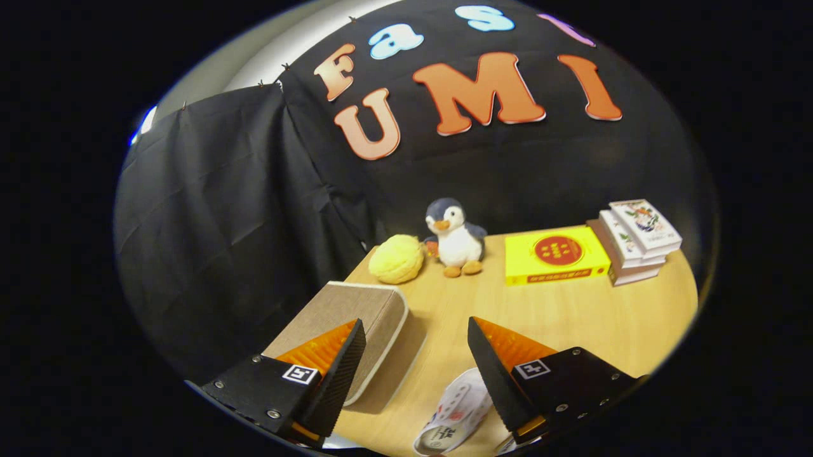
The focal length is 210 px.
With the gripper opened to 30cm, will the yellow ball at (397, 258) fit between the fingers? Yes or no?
Yes.
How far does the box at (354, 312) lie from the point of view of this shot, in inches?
~11.9in.
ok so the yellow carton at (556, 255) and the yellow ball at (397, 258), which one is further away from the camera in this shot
The yellow ball.
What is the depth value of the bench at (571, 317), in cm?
~29.1cm.
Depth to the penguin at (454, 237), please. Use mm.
~525mm.
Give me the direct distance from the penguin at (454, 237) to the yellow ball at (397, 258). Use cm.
~16.4cm.
